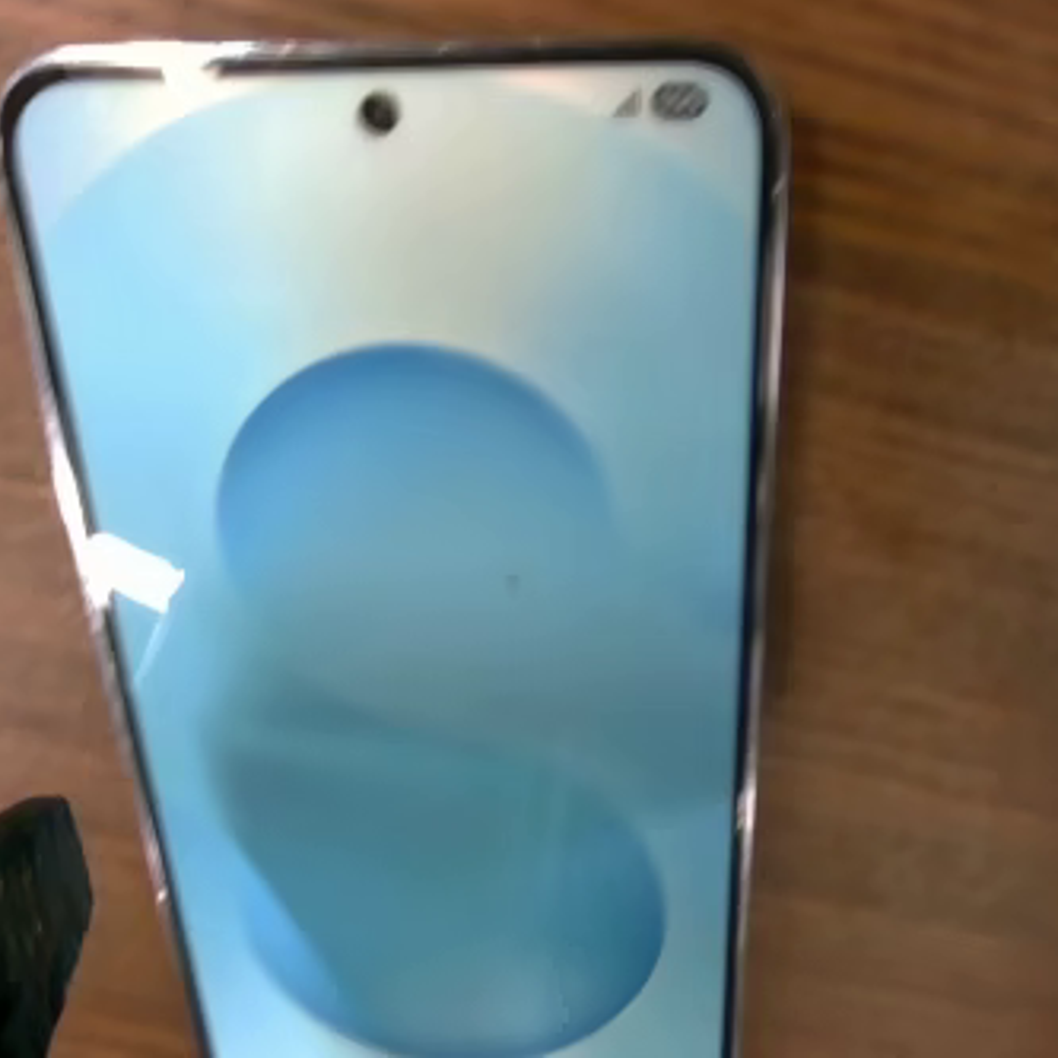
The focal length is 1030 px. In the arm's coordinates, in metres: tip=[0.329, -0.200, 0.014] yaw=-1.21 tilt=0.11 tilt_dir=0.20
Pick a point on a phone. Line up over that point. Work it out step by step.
Phone: pixel (405, 262)
Where the gripper would land: (581, 738)
Offset right in the image ≈ -0.017 m
Offset up in the image ≈ 0.052 m
Image right, in the arm's axes = (cos(yaw), sin(yaw)) = (cos(-1.21), sin(-1.21)) = (0.353, -0.936)
Image up, in the arm's axes = (-sin(yaw), cos(yaw)) = (0.936, 0.353)
Move = offset right * image right + offset up * image up = -0.017 * (0.353, -0.936) + 0.052 * (0.936, 0.353) = (0.043, 0.034) m
New position = tip + move = (0.329, -0.200) + (0.043, 0.034) = (0.372, -0.166) m
Length of the move = sqrt(0.043^2 + 0.034^2) = 0.055 m
Lined up already (within 0.02 m)? 0.055 >= 0.02, so no
